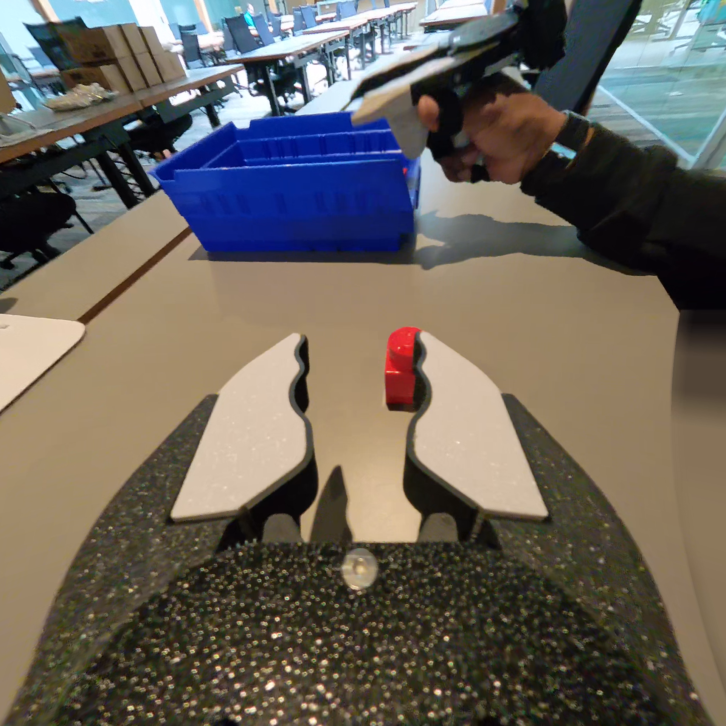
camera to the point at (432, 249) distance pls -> ~0.371 m
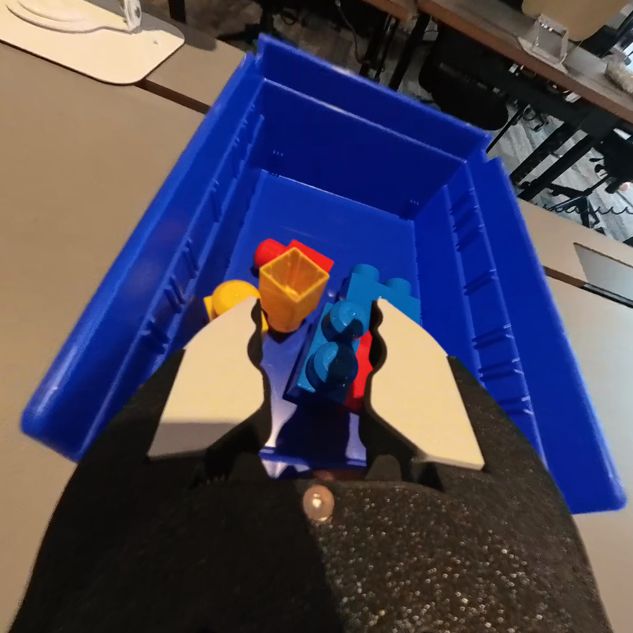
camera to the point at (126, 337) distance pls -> ~0.101 m
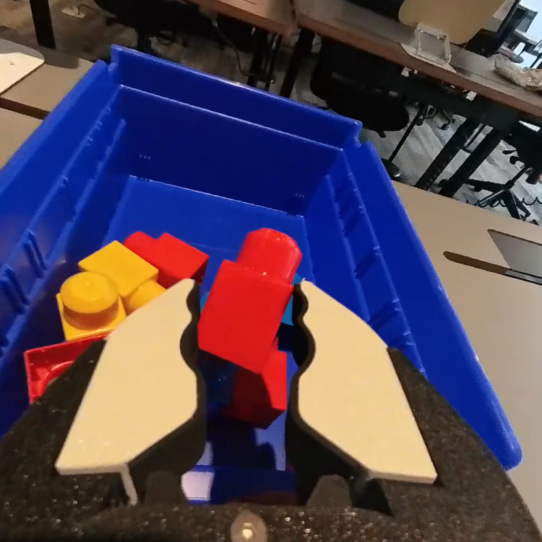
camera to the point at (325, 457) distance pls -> ~0.064 m
